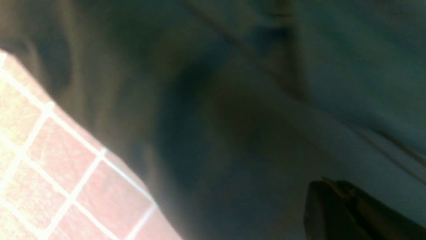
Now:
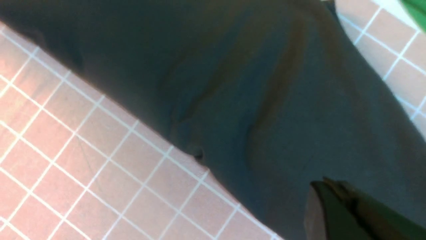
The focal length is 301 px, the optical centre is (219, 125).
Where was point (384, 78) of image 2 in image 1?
out of view
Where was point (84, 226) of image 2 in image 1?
out of view
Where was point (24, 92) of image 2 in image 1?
out of view
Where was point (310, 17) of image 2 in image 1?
out of view
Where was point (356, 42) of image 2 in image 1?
out of view
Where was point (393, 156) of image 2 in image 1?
out of view
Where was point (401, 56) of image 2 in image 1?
out of view
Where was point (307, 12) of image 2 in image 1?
out of view
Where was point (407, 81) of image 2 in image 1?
out of view
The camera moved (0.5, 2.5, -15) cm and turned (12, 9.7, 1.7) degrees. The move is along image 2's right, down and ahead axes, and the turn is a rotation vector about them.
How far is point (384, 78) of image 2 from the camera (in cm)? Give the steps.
In image 1: out of view, so can't triangulate
Estimated depth ≈ 31.9 cm
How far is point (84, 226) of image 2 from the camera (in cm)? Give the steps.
In image 1: out of view, so can't triangulate
Estimated depth ≈ 31.5 cm
